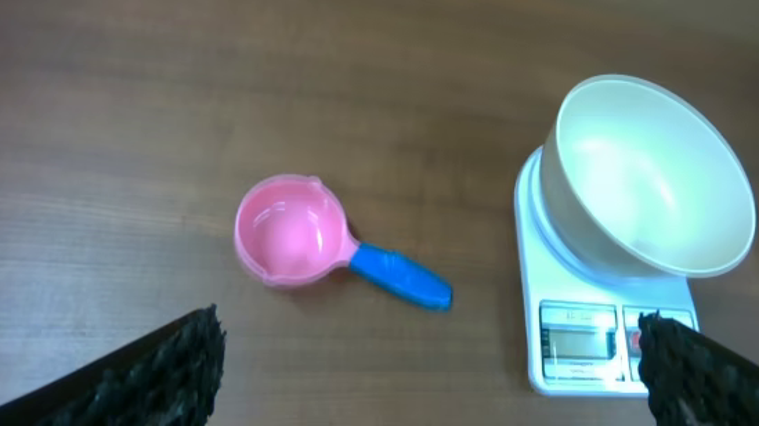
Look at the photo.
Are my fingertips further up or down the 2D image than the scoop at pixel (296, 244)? down
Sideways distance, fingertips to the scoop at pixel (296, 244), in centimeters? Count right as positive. -10
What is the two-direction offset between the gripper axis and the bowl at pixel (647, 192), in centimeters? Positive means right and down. [18, 11]
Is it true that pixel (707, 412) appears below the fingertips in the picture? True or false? true
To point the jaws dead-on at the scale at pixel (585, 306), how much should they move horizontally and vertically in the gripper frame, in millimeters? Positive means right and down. [112, 168]
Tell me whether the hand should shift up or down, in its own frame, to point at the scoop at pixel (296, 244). down
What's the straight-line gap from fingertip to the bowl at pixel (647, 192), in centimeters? 35
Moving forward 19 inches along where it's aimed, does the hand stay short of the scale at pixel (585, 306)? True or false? false
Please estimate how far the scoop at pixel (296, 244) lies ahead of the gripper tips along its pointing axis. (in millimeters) 198
